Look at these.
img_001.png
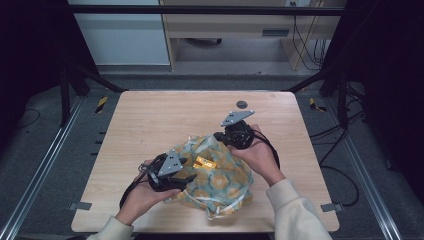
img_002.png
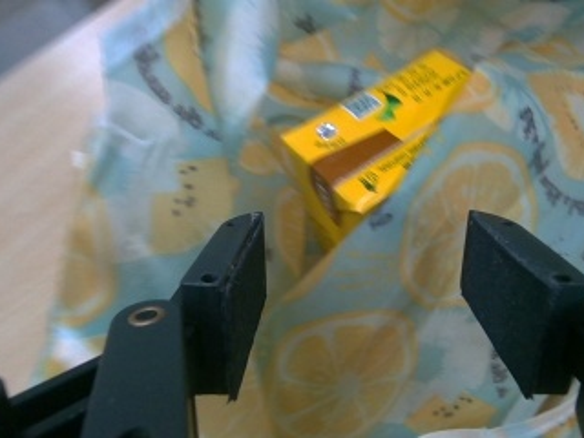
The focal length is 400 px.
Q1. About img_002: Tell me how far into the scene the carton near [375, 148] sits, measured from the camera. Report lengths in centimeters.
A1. 11.5

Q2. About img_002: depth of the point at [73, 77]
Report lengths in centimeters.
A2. 39.0

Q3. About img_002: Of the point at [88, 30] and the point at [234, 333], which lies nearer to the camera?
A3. point at [234, 333]

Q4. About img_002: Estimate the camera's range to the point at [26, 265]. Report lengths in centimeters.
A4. 26.6

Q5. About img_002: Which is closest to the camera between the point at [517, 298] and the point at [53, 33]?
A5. point at [517, 298]

